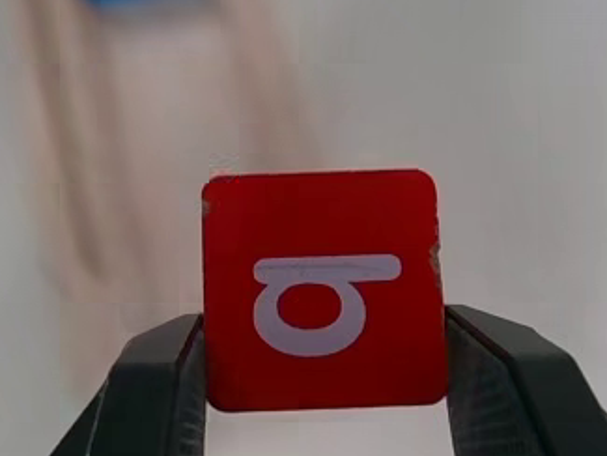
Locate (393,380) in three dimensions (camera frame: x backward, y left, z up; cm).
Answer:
(-9.3, -1.1, -1.9)

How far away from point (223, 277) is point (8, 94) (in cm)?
12.3

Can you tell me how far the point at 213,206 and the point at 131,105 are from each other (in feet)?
0.333

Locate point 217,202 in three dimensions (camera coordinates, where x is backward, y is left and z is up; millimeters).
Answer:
(-101, 12, 3)

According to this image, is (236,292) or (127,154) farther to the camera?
(127,154)

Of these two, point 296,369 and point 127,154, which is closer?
point 296,369

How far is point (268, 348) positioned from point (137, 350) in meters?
0.018

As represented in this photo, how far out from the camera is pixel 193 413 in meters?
0.080

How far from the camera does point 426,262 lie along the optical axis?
9.9 centimetres

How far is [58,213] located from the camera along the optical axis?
183 mm

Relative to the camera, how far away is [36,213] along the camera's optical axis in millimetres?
183

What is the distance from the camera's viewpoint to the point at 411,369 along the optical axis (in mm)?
94

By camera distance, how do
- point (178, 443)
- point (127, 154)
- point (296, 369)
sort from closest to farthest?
point (178, 443) < point (296, 369) < point (127, 154)

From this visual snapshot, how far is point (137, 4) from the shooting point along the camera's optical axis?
19.8 centimetres

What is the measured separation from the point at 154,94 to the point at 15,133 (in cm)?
3.7

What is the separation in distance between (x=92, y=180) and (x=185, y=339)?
0.110 meters

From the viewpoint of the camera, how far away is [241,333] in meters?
0.095

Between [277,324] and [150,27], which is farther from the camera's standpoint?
[150,27]

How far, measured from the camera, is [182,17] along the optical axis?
0.197 metres

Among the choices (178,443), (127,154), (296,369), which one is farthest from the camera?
(127,154)

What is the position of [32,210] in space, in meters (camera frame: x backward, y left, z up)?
(-0.183, 0.068, 0.004)

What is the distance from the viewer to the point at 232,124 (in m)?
0.189

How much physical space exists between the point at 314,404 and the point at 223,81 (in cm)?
11.9
